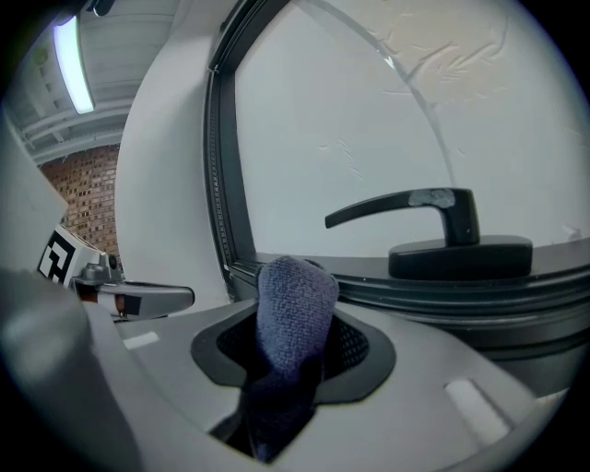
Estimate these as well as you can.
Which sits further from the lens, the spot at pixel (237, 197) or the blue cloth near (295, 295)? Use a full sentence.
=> Looking at the blue cloth near (295, 295) and the spot at pixel (237, 197), the one further back is the spot at pixel (237, 197).
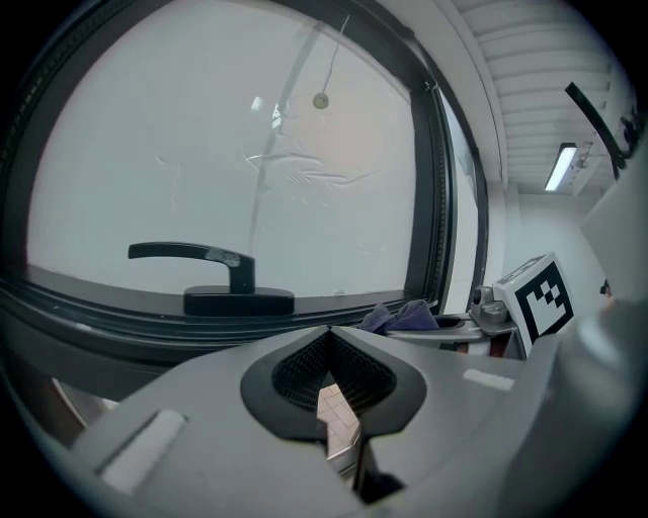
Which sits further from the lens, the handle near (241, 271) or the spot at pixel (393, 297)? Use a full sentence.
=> Looking at the spot at pixel (393, 297) and the handle near (241, 271), the one further back is the spot at pixel (393, 297).
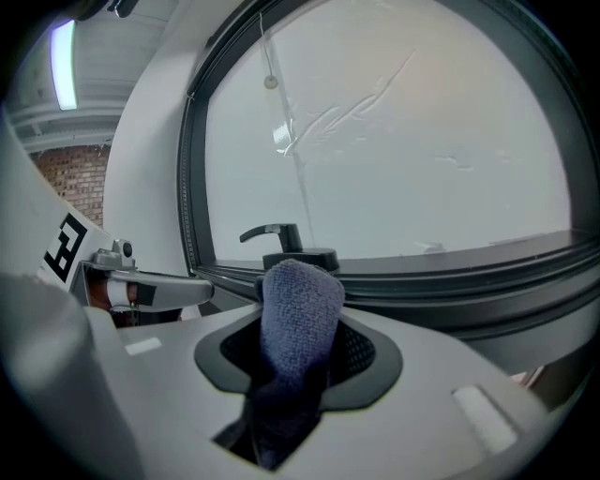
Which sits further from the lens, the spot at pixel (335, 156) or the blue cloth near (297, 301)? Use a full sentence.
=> Looking at the blue cloth near (297, 301) and the spot at pixel (335, 156), the one further back is the spot at pixel (335, 156).
